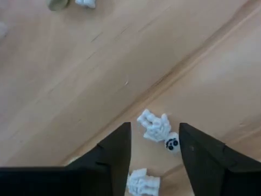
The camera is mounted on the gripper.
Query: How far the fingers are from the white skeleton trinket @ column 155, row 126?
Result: 1.7 cm
